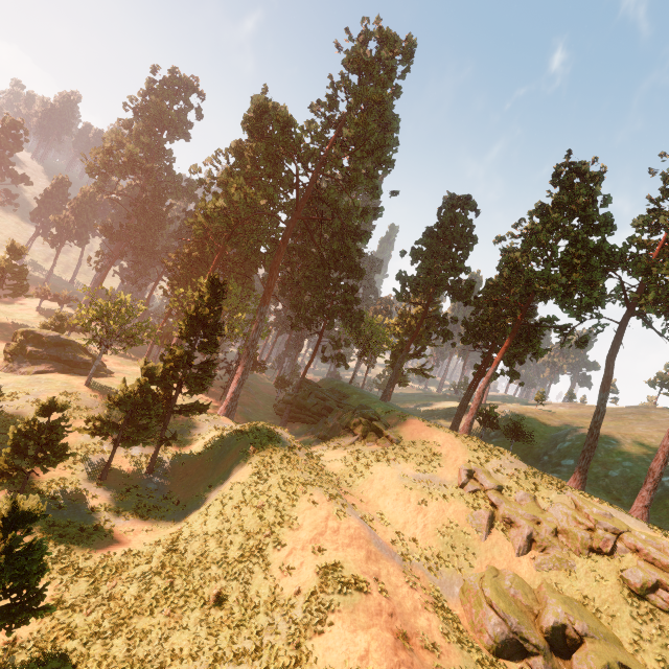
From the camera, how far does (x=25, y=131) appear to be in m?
78.6

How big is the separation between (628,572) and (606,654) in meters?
4.70

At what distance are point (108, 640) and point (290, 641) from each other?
6896mm

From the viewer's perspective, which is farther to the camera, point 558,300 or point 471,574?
point 558,300

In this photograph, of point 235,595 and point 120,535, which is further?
point 120,535

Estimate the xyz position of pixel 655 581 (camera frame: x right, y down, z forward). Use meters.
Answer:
(16.88, 12.98, 17.56)

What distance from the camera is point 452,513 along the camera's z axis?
2370 centimetres

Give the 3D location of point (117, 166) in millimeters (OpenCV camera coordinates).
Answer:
(-40730, -31504, 62812)

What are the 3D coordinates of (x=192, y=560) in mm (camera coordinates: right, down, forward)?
(-7205, 11512, 17016)

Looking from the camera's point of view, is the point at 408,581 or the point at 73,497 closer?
the point at 408,581

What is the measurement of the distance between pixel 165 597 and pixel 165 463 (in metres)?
14.7

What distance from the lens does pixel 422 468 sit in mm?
27234

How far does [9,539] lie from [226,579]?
30.5 feet

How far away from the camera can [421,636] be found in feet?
49.9

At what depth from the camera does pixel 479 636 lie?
17109 millimetres

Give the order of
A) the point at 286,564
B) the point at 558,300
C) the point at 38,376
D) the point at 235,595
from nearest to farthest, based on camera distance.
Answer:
the point at 235,595, the point at 286,564, the point at 558,300, the point at 38,376

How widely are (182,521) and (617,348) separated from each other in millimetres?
38886

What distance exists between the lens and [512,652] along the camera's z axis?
649 inches

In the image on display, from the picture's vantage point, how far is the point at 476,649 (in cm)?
1583

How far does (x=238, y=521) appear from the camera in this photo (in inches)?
755

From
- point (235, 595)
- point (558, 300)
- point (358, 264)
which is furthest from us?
point (358, 264)

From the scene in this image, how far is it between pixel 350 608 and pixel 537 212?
35491mm

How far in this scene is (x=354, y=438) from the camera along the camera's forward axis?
33.3m
